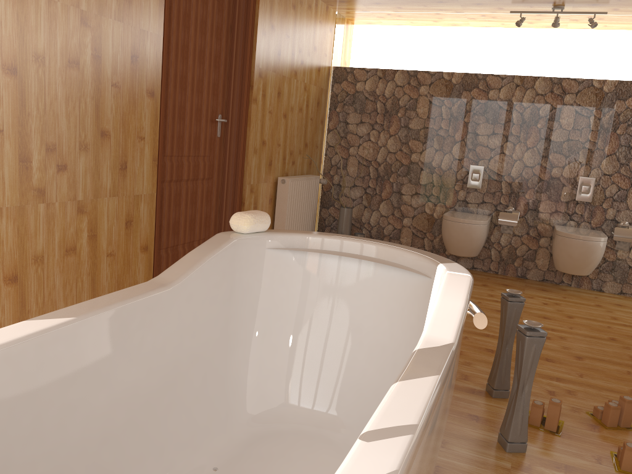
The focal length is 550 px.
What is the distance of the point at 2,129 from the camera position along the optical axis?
211cm

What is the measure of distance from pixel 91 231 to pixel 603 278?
13.1 ft

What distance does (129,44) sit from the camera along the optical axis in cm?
267

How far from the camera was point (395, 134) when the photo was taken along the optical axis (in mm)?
5020

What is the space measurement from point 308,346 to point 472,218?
2883mm

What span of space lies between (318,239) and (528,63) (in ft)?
11.1

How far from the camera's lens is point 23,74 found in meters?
2.16

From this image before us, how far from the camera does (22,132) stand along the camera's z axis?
2191 millimetres

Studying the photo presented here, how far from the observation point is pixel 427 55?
15.8 feet

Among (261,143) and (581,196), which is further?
(581,196)

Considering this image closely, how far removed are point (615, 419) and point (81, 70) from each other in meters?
2.70

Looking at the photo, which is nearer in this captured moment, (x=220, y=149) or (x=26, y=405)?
(x=26, y=405)

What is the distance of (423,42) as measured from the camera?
4.83m

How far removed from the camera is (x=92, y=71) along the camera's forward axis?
2.48 m

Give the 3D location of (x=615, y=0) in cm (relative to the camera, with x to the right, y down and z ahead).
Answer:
(213, -168, 389)

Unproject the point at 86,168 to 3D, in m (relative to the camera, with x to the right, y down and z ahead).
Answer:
(-1.06, -0.32, 2.53)

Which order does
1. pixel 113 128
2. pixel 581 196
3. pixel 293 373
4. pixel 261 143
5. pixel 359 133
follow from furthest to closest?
pixel 359 133
pixel 581 196
pixel 261 143
pixel 113 128
pixel 293 373

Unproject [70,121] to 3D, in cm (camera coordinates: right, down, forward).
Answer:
(-108, -51, 240)

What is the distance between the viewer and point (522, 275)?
478cm

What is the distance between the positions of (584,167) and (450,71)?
1.38m

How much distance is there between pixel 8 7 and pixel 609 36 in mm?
4187

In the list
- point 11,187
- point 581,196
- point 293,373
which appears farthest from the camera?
point 581,196

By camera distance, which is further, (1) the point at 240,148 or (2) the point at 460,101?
(2) the point at 460,101
